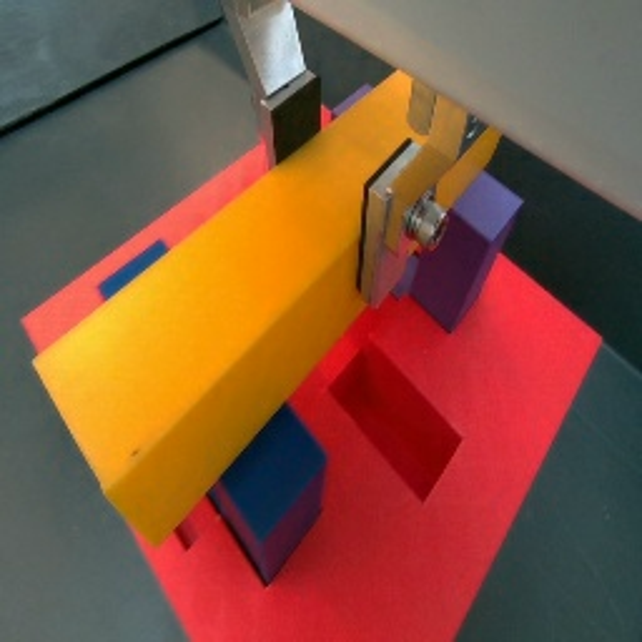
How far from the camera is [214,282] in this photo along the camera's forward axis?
0.355ft

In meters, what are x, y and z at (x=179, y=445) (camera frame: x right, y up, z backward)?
(-0.032, -0.022, -0.093)

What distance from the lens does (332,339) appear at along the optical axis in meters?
0.138

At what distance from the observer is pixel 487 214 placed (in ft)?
0.592

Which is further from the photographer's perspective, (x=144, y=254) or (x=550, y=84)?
(x=144, y=254)

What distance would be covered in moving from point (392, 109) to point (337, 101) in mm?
264

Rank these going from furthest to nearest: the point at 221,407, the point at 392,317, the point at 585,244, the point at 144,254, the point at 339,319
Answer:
the point at 585,244 → the point at 392,317 → the point at 144,254 → the point at 339,319 → the point at 221,407

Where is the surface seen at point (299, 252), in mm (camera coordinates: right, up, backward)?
(-4, 15, -114)

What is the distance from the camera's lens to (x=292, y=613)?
0.155 m

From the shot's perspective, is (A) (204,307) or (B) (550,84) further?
(A) (204,307)

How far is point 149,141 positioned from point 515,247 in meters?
0.326

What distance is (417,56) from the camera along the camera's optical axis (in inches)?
2.51

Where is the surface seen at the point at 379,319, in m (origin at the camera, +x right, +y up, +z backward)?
(0.039, 0.000, -0.232)

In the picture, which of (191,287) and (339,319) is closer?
(191,287)

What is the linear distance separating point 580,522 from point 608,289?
0.123m

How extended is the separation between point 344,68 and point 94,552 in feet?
1.138

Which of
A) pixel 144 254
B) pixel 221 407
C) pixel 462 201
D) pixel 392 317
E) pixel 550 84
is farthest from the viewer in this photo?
pixel 392 317

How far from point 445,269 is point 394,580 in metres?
0.112

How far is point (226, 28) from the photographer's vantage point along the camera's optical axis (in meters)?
0.452

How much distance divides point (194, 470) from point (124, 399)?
2.5cm

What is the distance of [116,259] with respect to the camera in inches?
9.06

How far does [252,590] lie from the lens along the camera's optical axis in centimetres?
15.8

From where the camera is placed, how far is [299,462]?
128 millimetres
